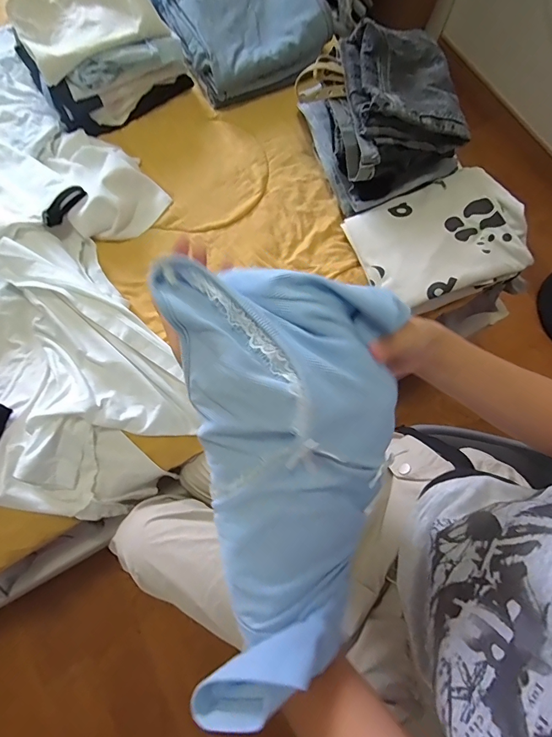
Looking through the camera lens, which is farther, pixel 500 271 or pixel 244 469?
pixel 500 271

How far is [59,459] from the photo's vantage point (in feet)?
1.872

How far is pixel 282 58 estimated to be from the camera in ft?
2.431

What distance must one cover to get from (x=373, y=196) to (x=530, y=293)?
2.626 feet

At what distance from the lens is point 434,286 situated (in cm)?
60.8

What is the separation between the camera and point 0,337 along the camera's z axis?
62.3 cm

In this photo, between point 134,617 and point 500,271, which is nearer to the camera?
point 500,271

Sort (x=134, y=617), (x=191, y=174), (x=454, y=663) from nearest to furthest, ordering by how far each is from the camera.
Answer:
1. (x=454, y=663)
2. (x=191, y=174)
3. (x=134, y=617)

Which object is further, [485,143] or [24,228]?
[485,143]

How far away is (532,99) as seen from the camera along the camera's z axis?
3.912 ft

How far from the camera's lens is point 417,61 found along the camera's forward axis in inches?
24.19

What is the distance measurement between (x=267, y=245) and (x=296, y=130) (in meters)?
0.278

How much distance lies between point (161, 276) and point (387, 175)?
533 mm

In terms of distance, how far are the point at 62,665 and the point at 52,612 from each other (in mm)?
135

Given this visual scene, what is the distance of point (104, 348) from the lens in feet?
1.973

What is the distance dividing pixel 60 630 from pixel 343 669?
91.6cm

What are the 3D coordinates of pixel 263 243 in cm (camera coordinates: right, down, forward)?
(-2.3, -23.6, 70.3)

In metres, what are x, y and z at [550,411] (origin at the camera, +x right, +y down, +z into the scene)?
(0.280, 0.043, 0.380)

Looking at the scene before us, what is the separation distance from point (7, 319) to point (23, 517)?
0.323 metres

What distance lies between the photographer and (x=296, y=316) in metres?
0.266

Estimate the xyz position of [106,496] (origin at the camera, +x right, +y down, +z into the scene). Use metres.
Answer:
(-0.277, 0.209, 0.609)

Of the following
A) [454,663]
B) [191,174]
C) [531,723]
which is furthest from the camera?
[191,174]

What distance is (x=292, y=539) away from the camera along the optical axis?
0.286 meters
